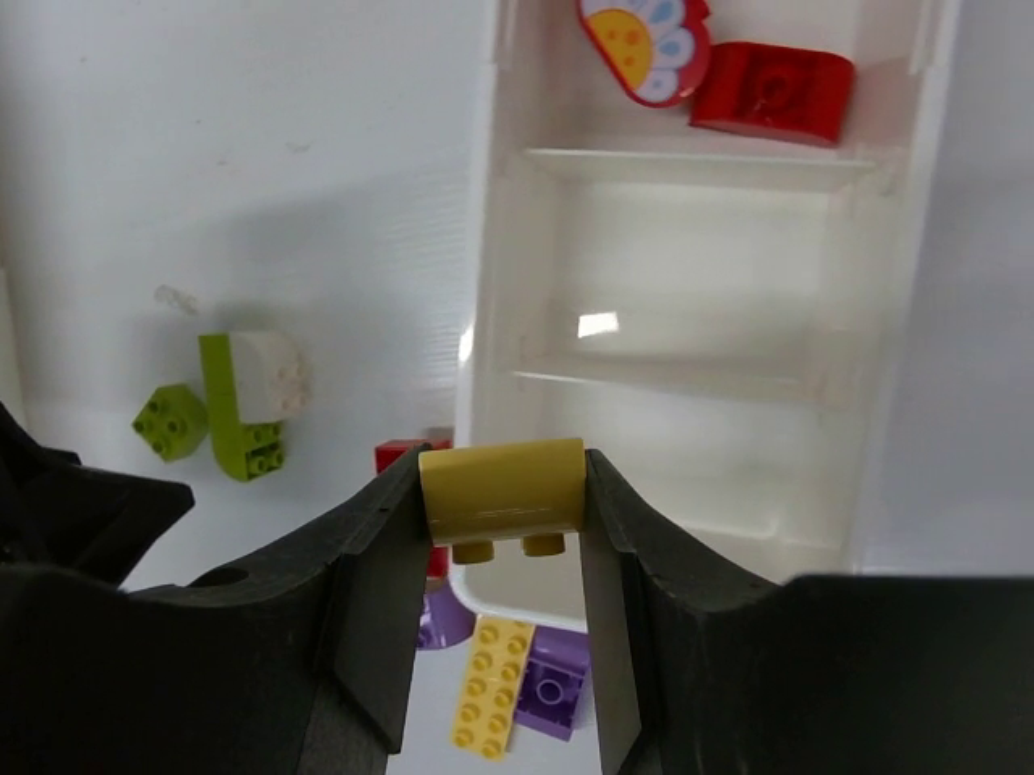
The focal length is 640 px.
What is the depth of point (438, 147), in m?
0.317
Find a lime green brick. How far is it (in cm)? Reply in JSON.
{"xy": [170, 420], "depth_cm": 34.9}
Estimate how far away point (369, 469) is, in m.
0.348
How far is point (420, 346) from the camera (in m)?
0.332
